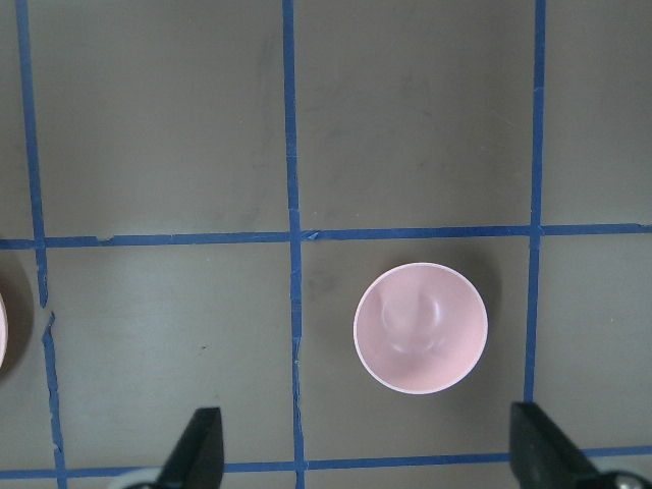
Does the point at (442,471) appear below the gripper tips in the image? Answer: Yes.
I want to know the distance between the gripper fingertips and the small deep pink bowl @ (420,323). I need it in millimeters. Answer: The gap from the gripper tips to the small deep pink bowl @ (420,323) is around 320mm.
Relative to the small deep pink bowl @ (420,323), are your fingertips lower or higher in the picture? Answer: In the picture, the fingertips appear lower than the small deep pink bowl @ (420,323).
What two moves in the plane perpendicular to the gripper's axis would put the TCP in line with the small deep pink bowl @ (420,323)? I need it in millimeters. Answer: Aligning the claw with the small deep pink bowl @ (420,323) in the tool frame takes 77mm to the right and 51mm down.
